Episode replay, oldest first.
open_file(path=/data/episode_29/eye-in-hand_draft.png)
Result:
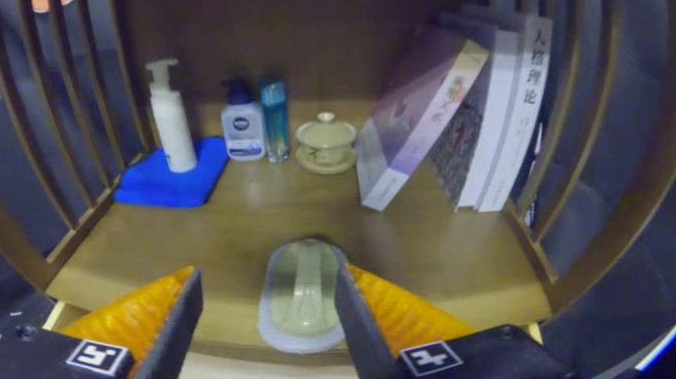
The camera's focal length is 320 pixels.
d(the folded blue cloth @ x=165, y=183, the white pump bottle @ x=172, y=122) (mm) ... 95
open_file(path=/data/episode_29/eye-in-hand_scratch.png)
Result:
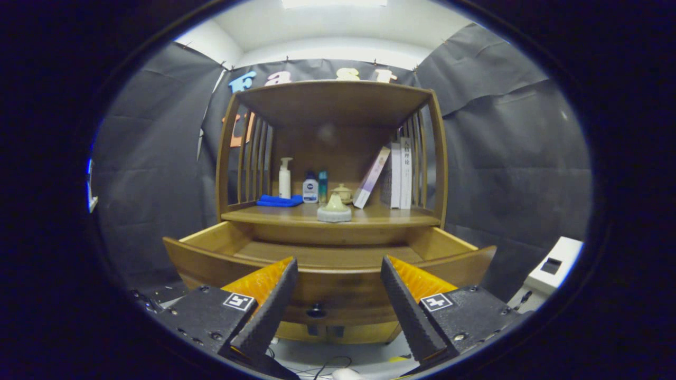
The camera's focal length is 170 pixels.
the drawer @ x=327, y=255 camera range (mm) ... 416
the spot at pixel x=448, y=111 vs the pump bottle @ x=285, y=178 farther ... spot at pixel x=448, y=111
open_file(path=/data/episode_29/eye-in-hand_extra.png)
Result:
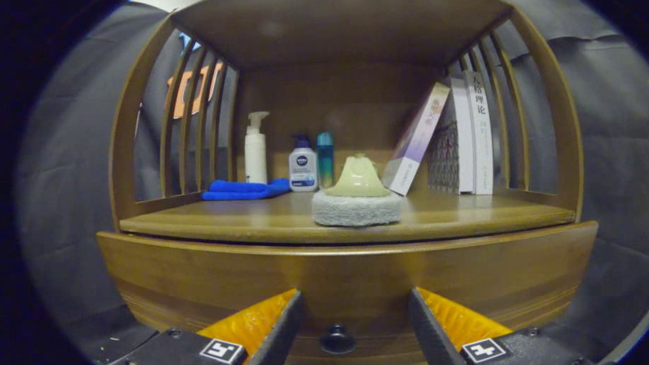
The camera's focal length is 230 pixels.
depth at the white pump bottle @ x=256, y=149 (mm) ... 453
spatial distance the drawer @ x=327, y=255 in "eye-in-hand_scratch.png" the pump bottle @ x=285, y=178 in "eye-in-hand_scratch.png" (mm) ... 360
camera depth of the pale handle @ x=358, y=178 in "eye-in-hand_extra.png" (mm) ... 174
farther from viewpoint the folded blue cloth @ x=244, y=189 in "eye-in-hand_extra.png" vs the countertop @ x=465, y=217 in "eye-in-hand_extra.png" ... folded blue cloth
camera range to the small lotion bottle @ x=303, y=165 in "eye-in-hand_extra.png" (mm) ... 483
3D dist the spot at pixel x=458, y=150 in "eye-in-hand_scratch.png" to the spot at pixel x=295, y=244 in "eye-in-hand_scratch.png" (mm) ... 995
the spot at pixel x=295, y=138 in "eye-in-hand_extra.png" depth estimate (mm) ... 496
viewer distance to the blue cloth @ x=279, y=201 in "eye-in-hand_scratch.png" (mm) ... 543
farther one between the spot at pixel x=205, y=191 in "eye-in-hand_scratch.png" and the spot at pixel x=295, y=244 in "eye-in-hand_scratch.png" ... spot at pixel x=205, y=191 in "eye-in-hand_scratch.png"
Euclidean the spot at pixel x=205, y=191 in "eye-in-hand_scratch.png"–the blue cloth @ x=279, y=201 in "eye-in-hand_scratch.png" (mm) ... 775
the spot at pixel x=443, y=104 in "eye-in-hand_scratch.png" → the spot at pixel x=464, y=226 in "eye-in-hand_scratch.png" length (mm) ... 905
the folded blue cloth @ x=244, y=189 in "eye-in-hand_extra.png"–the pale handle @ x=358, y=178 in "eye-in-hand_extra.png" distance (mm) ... 268
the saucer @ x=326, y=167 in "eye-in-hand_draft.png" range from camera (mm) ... 440
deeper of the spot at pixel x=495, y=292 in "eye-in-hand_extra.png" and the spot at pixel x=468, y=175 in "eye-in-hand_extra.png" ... spot at pixel x=468, y=175 in "eye-in-hand_extra.png"
